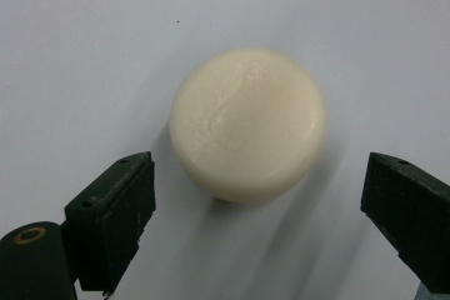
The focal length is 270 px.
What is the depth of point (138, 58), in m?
0.16
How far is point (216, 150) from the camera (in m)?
0.10
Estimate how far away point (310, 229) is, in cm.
12.6
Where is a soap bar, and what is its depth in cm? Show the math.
Location: (249, 125)
Edge pixels: (193, 178), (303, 69)
Size in pixels = √((303 − 193)² + (178 − 69)²) = 155 px
Real size ≈ 6.2 cm
Distance = focal length × real size / size in pixels = 270 × 6.2 / 155 = 10.8 cm
